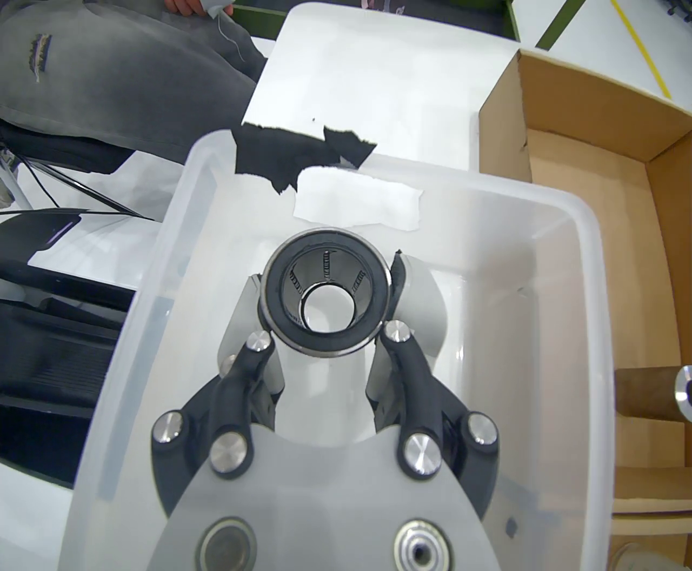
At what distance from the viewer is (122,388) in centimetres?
9.2

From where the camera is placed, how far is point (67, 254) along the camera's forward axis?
434 millimetres

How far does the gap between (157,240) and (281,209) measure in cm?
8.0

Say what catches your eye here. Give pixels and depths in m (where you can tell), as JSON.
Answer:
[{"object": "dark-rimmed metal bushing", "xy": [373, 295], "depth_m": 0.105}, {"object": "clear bin", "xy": [590, 255]}, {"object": "white paper label", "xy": [356, 206], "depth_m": 0.155}]

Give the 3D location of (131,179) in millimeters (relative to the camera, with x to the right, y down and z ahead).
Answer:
(-711, -336, 878)

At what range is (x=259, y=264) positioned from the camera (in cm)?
20.9

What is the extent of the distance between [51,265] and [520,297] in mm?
667

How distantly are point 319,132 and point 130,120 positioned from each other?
31.2 centimetres

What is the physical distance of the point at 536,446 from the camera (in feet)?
0.381

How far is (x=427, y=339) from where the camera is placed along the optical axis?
3.83 inches

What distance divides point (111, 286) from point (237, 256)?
36.5cm

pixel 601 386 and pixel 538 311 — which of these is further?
pixel 538 311

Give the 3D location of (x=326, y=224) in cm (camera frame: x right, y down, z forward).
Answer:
(-0.7, -3.6, 18.2)

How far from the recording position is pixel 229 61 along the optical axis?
417 millimetres

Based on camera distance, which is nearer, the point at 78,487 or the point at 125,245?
the point at 78,487

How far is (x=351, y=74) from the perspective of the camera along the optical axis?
27.6 centimetres

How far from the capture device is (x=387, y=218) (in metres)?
0.160

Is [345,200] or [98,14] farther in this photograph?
[98,14]
